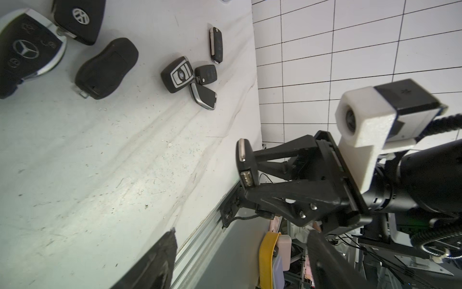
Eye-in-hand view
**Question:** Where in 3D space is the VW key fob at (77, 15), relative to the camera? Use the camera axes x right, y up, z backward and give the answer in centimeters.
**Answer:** (-15.5, 11.7, -15.6)

